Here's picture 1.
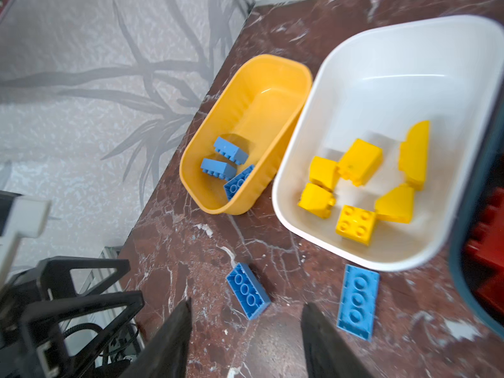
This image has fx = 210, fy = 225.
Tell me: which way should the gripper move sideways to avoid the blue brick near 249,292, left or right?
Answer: Left
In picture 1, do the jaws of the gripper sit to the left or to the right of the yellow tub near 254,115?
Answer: Left
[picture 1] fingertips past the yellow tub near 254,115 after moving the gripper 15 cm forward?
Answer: No
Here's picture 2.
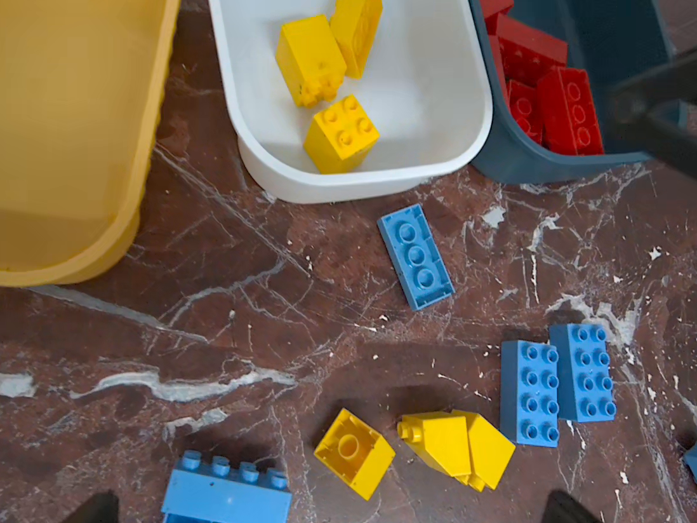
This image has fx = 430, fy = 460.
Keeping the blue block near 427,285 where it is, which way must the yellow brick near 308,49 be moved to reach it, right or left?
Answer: Right
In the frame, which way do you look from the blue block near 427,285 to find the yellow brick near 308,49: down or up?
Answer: Up
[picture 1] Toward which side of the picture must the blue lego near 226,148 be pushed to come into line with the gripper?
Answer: Right
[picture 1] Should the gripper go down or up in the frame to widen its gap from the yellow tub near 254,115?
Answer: Down
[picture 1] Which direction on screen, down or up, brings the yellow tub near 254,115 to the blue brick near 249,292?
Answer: Down
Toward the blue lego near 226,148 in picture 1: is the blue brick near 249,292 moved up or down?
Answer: Up
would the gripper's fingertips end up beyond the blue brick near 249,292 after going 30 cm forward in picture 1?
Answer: Yes
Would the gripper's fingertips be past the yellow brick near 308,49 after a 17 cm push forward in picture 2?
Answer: No
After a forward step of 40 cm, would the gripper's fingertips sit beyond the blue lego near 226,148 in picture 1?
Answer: Yes
